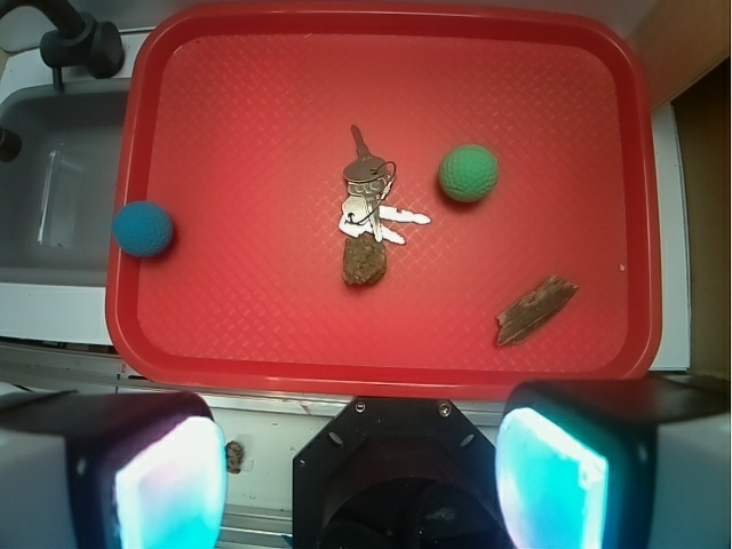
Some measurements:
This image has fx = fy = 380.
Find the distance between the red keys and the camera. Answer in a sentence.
I can't see the red keys here.
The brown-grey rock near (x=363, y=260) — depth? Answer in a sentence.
The distance between the lens and the brown-grey rock near (x=363, y=260) is 29.0 cm.
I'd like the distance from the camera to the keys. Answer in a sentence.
The photo places the keys at a depth of 30.1 cm.
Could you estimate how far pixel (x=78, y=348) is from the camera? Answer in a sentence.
Pixel (x=78, y=348) lies at roughly 31.9 cm from the camera.
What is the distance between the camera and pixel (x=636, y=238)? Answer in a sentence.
The distance from the camera to pixel (x=636, y=238) is 29.0 cm.
